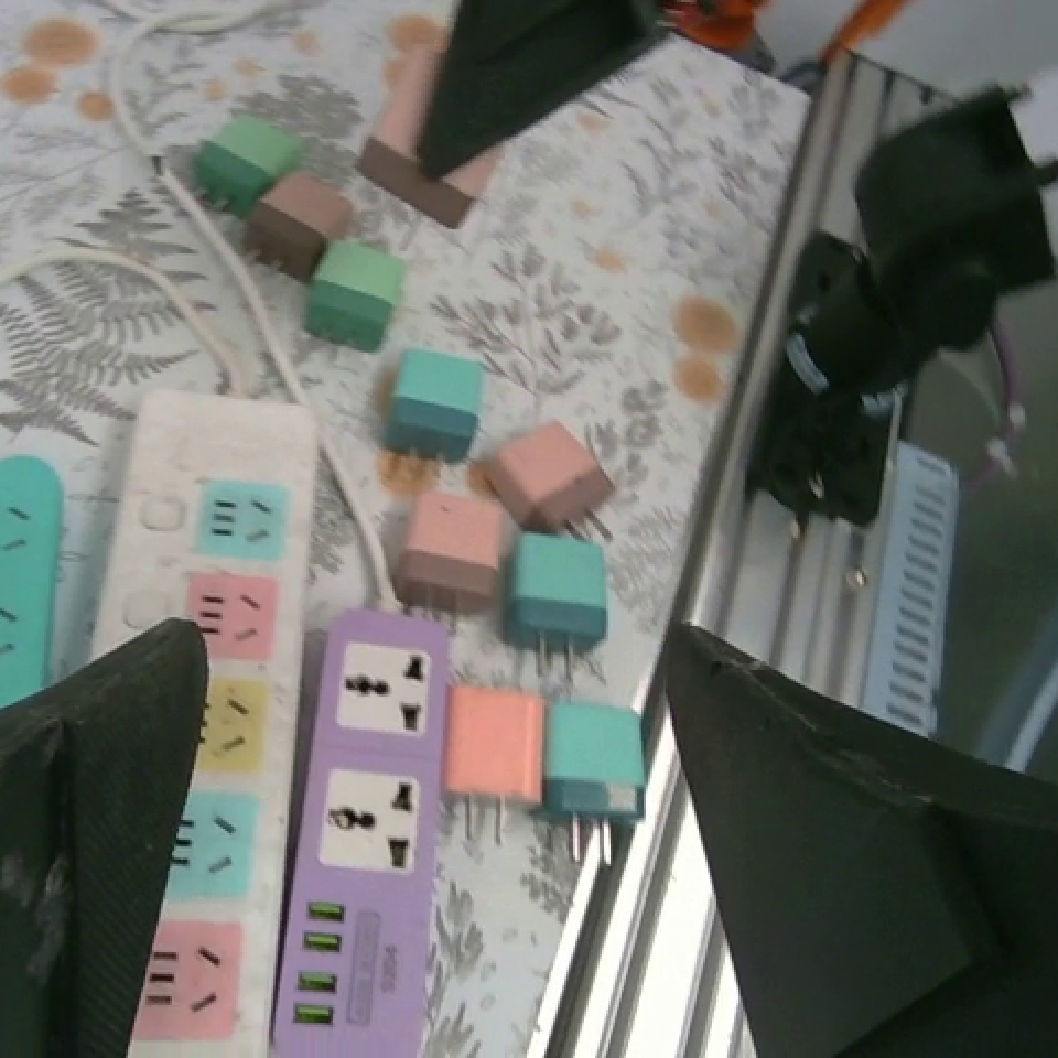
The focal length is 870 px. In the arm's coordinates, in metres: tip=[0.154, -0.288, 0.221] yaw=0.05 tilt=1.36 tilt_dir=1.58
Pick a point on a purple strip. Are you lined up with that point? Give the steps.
Purple strip: pixel (371, 827)
Where the gripper would land if it went straight down: (338, 820)
Error right in the image ~ 0.012 m
Error up in the image ~ -0.002 m
Image right, in the arm's axes = (cos(yaw), sin(yaw)) = (cos(0.05), sin(0.05)) = (0.999, 0.050)
Image up, in the arm's axes = (-sin(yaw), cos(yaw)) = (-0.050, 0.999)
Move = error right * image right + error up * image up = 0.012 * (0.999, 0.050) + (-0.002) * (-0.050, 0.999) = (0.012, -0.001) m
New position = tip + move = (0.154, -0.288) + (0.012, -0.001) = (0.166, -0.289) m
Length of the move = sqrt(0.012**2 + (-0.001)**2) = 0.012 m
Lined up (within 0.02 m)? 0.012 < 0.02, so yes
